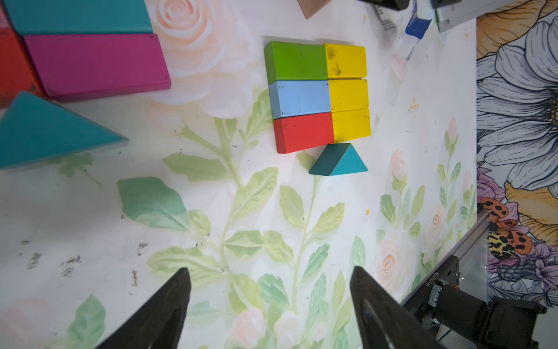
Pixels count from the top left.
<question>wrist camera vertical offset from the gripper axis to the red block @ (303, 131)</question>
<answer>Up: 3.4 centimetres</answer>
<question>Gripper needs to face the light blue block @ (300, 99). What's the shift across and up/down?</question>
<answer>Right: 2.6 centimetres; up: 6.0 centimetres</answer>
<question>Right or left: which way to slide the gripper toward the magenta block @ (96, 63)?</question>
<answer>Left</answer>
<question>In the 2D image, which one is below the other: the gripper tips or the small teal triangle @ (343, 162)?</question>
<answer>The gripper tips</answer>
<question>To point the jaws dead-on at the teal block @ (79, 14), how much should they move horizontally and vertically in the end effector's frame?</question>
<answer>Left: 10.5 centimetres; up: 11.0 centimetres</answer>
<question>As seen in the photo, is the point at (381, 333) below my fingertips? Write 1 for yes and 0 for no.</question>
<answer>1</answer>
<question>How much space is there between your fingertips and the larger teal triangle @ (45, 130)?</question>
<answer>12.7 centimetres</answer>
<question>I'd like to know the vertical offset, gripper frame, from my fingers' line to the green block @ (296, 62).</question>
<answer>Up: 8.9 centimetres</answer>
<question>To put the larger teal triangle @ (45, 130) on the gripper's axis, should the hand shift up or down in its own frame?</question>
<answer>Up</answer>
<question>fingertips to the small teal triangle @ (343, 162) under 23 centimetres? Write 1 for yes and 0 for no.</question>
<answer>1</answer>
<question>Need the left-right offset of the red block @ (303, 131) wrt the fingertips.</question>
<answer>Right: 2.8 centimetres</answer>
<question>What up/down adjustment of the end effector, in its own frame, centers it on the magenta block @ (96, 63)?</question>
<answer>Up: 8.8 centimetres</answer>
